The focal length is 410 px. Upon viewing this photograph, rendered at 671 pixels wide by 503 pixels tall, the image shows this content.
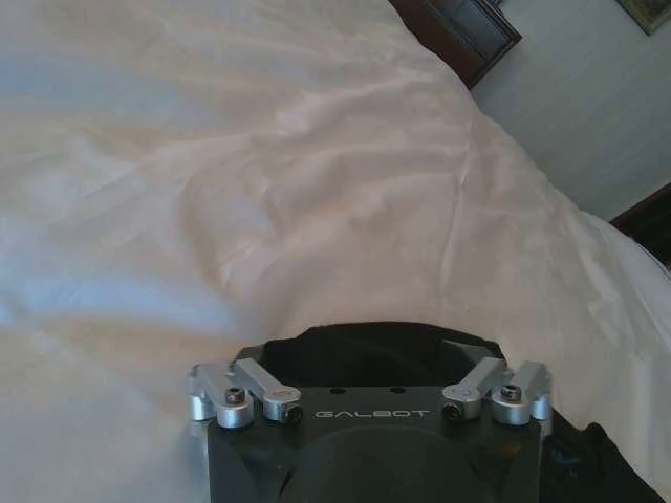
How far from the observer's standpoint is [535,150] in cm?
310.0

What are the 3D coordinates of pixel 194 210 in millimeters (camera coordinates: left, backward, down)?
(77, -222, -25)

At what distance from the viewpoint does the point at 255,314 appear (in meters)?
0.206

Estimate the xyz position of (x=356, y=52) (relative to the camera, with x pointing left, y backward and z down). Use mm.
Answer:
(-32, -674, -334)

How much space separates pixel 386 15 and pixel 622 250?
958 millimetres

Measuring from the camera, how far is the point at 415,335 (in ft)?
0.842

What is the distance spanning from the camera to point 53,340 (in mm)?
148

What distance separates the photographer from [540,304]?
1.646 ft

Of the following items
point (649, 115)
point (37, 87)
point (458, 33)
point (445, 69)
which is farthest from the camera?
point (649, 115)

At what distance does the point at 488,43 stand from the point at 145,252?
278.0 cm

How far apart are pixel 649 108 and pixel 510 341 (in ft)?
10.769

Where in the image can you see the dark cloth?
(389, 351)

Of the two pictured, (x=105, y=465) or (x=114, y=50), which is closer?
(x=105, y=465)

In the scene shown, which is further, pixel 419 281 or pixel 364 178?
pixel 364 178

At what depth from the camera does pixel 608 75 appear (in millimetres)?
2762

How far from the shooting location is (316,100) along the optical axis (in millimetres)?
434

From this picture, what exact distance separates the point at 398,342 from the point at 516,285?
0.984 feet

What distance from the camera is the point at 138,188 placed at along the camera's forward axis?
0.207 metres
